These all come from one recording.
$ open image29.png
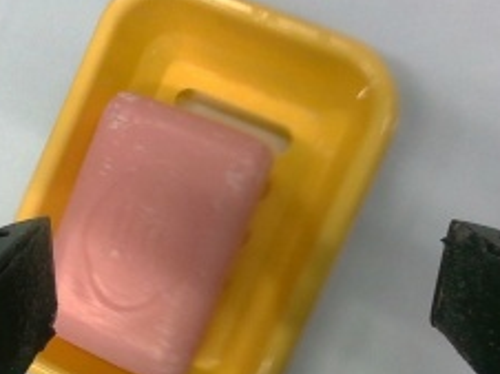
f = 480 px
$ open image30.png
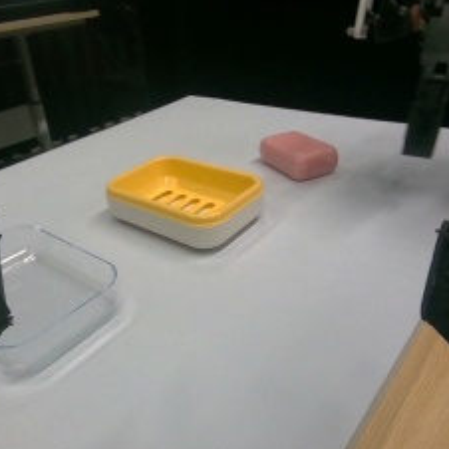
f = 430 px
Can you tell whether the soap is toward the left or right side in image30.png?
right

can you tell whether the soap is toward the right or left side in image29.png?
left

